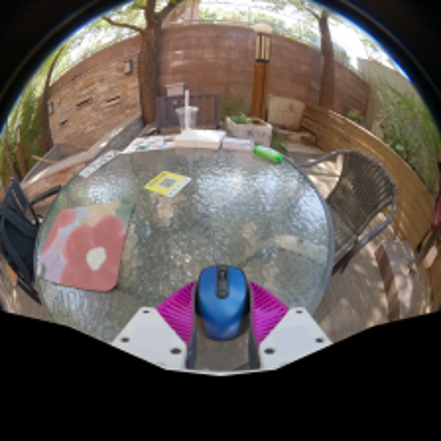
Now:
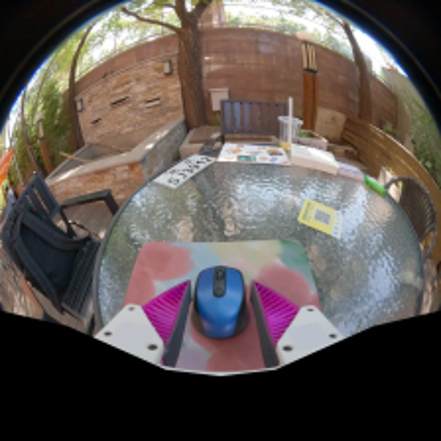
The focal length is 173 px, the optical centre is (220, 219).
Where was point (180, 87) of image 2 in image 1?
[138, 85]
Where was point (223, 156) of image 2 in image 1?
[128, 149]
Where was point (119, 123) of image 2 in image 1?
[83, 123]
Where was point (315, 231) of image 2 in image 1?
[153, 193]
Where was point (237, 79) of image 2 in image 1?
[193, 74]
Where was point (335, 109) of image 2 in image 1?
[294, 97]
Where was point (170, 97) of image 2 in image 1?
[128, 95]
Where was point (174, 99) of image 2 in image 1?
[132, 97]
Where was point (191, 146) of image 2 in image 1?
hidden
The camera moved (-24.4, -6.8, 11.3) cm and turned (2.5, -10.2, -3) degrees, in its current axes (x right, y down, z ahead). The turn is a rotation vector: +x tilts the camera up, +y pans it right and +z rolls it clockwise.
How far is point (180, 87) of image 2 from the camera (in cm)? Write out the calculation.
In image 1: (138, 85)
Lens distortion: too large to triangulate
Estimated depth ~ 225.6 cm
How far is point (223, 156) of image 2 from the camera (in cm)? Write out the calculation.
In image 1: (128, 149)
Lens distortion: too large to triangulate
Estimated depth ~ 49.6 cm
